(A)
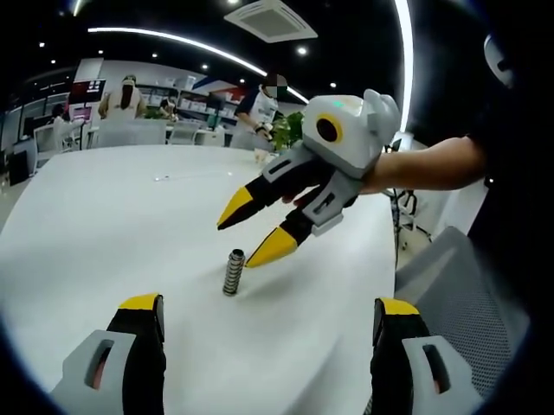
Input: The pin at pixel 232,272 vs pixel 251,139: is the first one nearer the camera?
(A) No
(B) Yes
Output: B
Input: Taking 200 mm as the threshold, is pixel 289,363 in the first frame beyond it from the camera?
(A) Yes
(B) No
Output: B
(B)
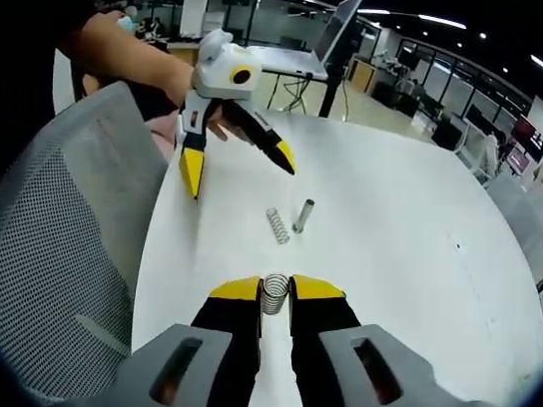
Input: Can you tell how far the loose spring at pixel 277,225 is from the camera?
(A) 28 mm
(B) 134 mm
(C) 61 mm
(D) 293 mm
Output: D
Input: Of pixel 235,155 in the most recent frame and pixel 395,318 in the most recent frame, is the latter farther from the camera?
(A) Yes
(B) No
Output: B
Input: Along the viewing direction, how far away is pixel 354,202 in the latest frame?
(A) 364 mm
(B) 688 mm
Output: A
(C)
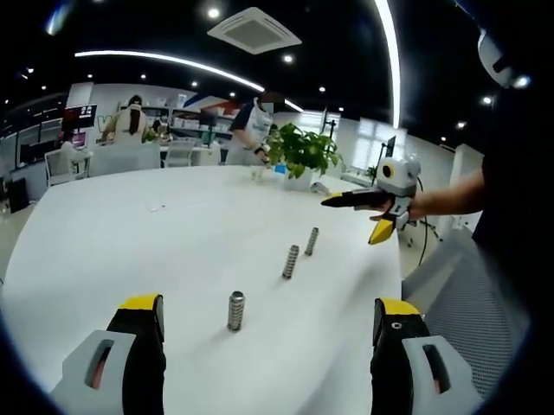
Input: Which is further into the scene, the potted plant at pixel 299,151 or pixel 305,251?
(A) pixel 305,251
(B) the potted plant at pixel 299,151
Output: B
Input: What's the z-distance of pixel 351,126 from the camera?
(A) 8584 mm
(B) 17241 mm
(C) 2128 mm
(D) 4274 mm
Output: D
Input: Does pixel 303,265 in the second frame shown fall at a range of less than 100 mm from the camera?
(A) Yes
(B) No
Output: B
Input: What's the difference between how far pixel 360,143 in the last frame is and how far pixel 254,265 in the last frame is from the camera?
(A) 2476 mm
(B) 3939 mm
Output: B
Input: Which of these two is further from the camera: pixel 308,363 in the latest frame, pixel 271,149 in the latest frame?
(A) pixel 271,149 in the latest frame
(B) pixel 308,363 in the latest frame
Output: A
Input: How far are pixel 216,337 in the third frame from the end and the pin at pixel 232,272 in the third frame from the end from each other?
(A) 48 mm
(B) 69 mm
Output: B
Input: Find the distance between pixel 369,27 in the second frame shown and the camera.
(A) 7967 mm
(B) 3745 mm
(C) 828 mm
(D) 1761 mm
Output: B
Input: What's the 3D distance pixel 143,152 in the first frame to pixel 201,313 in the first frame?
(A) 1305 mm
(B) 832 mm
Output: B
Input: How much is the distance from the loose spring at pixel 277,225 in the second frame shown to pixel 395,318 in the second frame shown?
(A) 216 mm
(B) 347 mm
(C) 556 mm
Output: A
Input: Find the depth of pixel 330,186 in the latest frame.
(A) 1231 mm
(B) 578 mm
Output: A
